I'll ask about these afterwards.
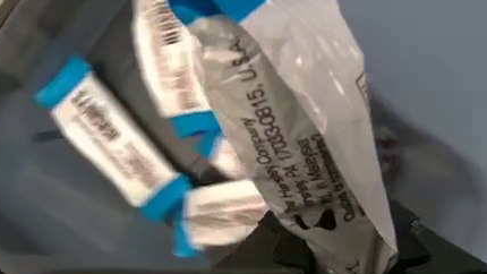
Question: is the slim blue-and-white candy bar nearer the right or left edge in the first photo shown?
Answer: left

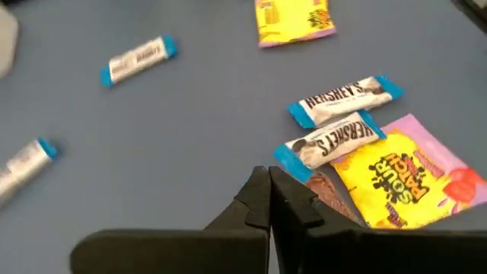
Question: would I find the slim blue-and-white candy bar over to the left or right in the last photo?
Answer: left

